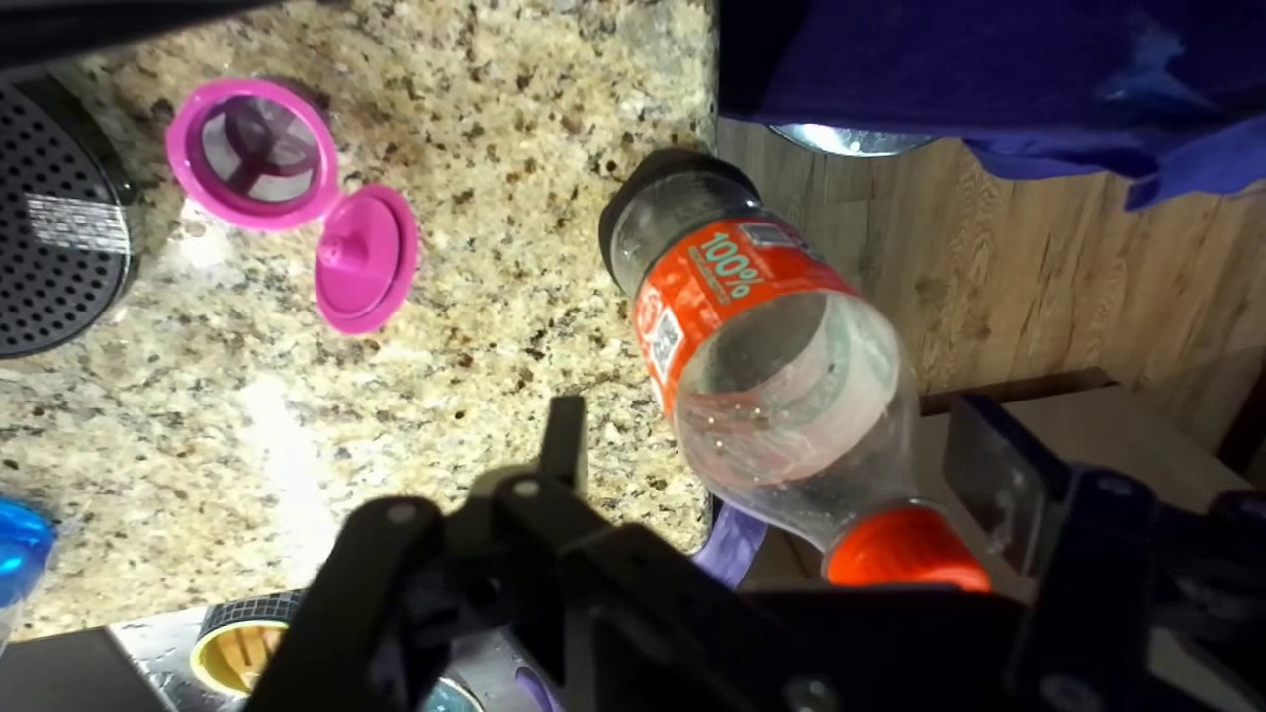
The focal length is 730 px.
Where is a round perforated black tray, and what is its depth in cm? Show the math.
Location: (63, 194)
Edge pixels: (66, 92), (66, 340)
Size in pixels = 340 − 92 = 248 px
Real size ≈ 9.3 cm
Depth = focal length × real size ÷ size in pixels = 730 × 9.3 ÷ 248 = 27.4 cm
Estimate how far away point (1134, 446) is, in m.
1.615
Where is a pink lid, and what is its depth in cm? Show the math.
Location: (367, 250)
Edge pixels: (346, 332), (385, 188)
Size in pixels = √((385 − 346)² + (332 − 188)²) = 149 px
Real size ≈ 5.1 cm
Depth = focal length × real size ÷ size in pixels = 730 × 5.1 ÷ 149 = 25.0 cm
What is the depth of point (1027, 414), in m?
1.698
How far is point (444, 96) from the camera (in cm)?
29.4
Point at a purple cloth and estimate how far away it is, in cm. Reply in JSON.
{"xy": [1079, 87], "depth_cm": 18.3}
